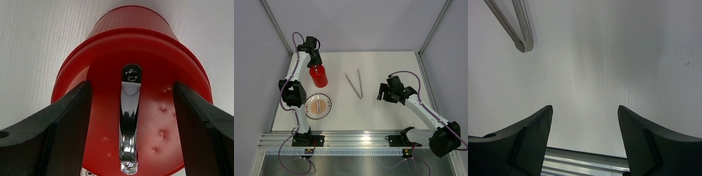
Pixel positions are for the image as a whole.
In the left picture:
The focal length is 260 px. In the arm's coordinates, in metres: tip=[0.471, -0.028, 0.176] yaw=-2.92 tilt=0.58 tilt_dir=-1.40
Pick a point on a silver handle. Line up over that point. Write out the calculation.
Silver handle: at (130, 116)
Spot straight below the gripper: (134, 88)
Offset right in the picture ≈ -0.003 m
Offset up in the picture ≈ -0.016 m
Picture right, in the arm's axes = (cos(yaw), sin(yaw)) = (cos(-2.92), sin(-2.92)) = (-0.976, -0.220)
Picture up, in the arm's axes = (-sin(yaw), cos(yaw)) = (0.220, -0.976)
Move = offset right × picture right + offset up × picture up = -0.003 × (-0.976, -0.220) + (-0.016) × (0.220, -0.976) = (-0.001, 0.016) m
Target = tip + move = (0.471, -0.028) + (-0.001, 0.016) = (0.470, -0.012) m
Distance to move = √((-0.001)² + 0.016²) = 0.016 m
Lined up already (within 0.02 m)? 0.016 < 0.02, so yes
